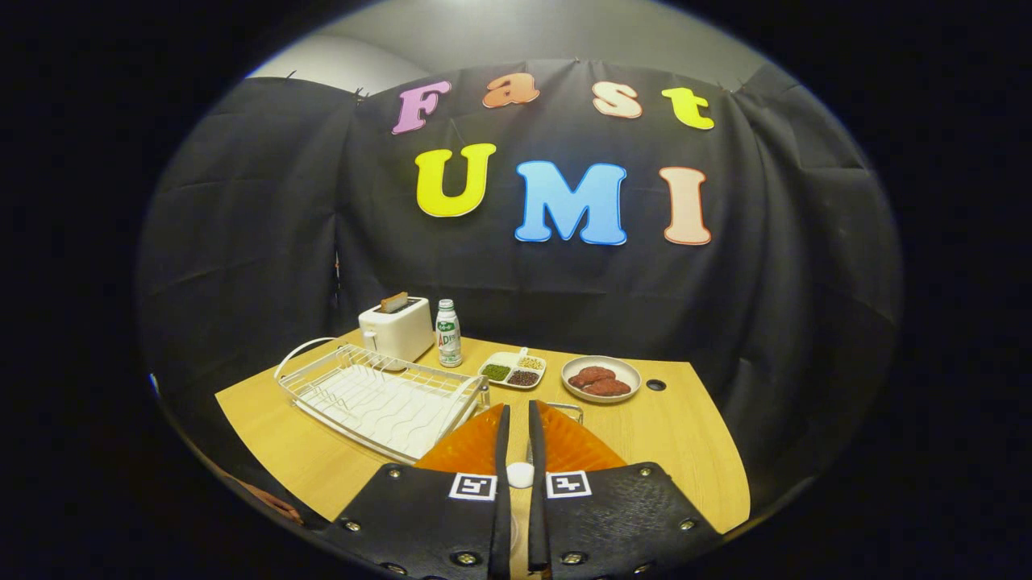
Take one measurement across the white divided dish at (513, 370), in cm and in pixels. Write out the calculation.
True size ≈ 16.7 cm
Edges: (479, 369), (545, 369)
Size in the image = 545 - 479 = 66 px
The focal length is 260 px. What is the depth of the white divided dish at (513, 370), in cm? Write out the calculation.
Depth = focal length × true size / size in the image = 260 × 16.7 / 66 = 65.8 cm
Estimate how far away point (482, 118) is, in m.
0.727
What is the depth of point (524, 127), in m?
0.714
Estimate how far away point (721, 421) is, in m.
0.394
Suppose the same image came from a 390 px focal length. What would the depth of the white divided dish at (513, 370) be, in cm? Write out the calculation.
Depth = focal length × true size / size in the image = 390 × 16.7 / 66 = 98.7 cm
